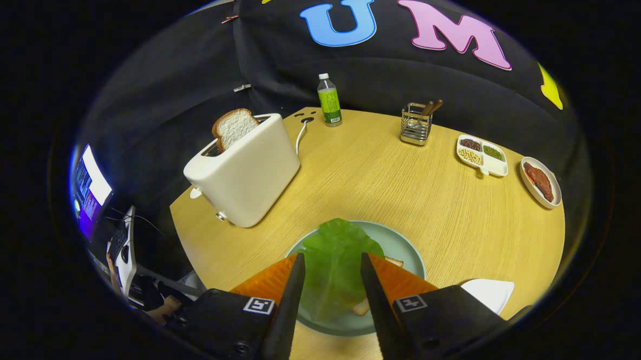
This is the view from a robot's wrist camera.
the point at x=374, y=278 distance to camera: 95 mm
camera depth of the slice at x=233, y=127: 273 mm
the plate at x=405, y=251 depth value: 208 mm
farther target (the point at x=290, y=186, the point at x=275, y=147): the point at x=290, y=186
